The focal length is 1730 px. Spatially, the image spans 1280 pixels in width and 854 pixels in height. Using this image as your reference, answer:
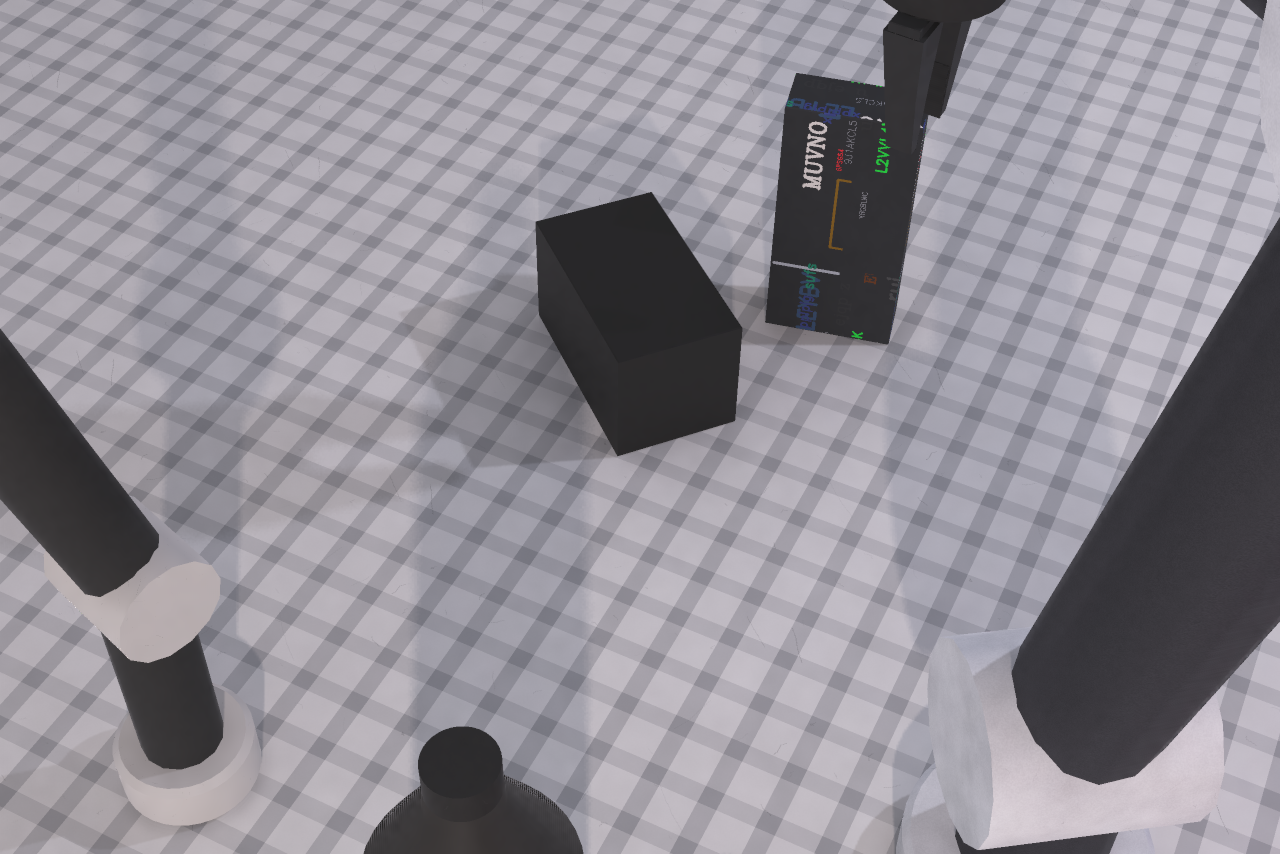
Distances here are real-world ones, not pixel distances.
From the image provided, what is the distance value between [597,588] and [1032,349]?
0.37 meters

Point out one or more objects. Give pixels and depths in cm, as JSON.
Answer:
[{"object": "box", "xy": [840, 212], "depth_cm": 114.3}]

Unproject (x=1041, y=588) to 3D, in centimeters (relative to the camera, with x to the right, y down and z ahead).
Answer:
(24.8, 10.0, 106.9)

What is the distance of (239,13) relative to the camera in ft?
4.88

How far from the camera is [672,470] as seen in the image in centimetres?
113.2

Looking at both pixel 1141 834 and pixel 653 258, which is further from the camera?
pixel 653 258

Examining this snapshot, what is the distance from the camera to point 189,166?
1.34m

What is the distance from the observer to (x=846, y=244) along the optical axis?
1161mm

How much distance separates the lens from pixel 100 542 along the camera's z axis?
2.567ft

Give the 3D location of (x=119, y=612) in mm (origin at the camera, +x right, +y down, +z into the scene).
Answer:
(-243, 87, 809)

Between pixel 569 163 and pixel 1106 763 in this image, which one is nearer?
pixel 1106 763

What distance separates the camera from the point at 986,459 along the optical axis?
3.750 ft

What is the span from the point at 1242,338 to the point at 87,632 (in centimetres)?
73.6

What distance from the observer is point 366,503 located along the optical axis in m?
1.11

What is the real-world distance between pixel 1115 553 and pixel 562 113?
84.1cm

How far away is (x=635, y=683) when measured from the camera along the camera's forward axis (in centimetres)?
101.6

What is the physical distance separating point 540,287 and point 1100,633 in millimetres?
607

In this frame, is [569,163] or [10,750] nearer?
[10,750]
